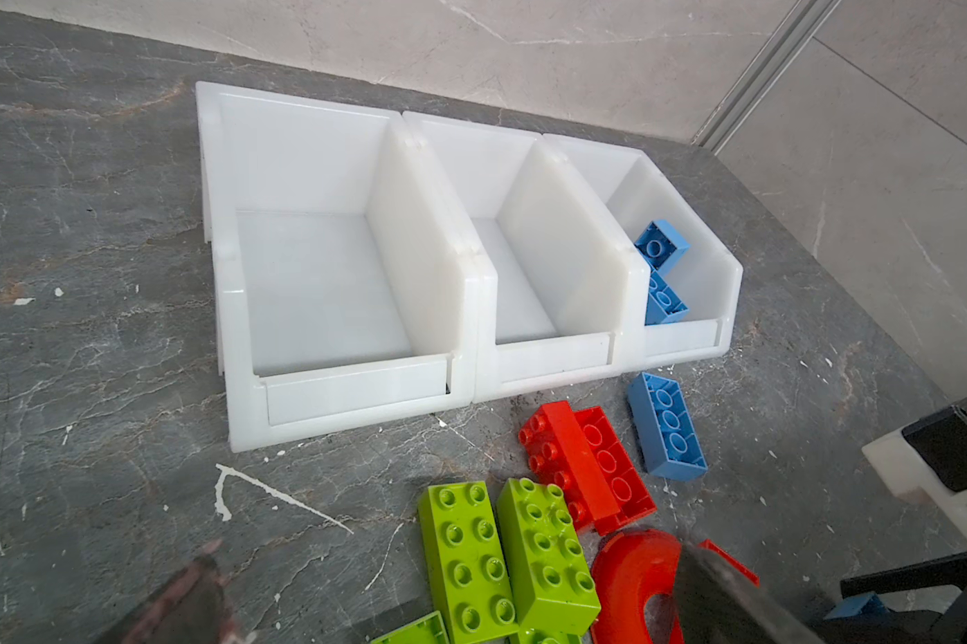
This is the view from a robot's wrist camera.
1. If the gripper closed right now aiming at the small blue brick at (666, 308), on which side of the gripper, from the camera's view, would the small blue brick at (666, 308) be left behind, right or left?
Right.
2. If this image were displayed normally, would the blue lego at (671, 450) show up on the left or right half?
Right.
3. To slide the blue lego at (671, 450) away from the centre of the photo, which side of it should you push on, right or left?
Left.
